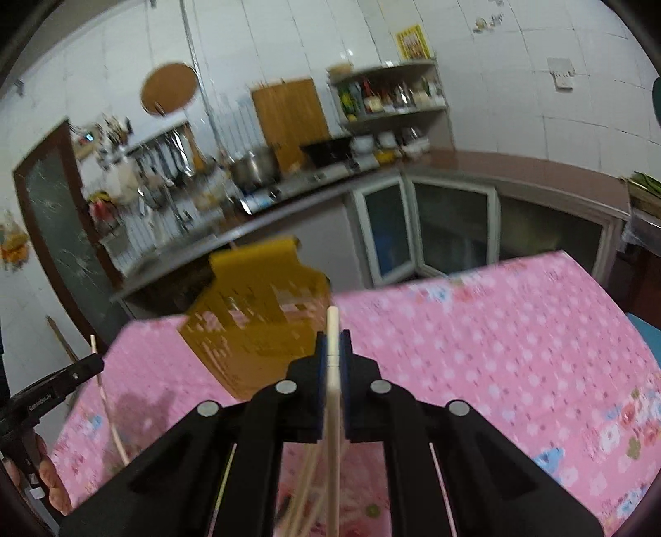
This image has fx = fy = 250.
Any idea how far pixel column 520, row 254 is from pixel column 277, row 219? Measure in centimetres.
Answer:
106 centimetres
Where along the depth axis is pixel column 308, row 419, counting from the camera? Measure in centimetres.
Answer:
7 centimetres
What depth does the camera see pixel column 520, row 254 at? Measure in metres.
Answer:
0.84 metres
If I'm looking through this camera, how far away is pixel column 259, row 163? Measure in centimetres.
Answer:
108 centimetres
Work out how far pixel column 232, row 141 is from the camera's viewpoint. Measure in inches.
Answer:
52 inches
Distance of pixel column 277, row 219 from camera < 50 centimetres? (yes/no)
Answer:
No
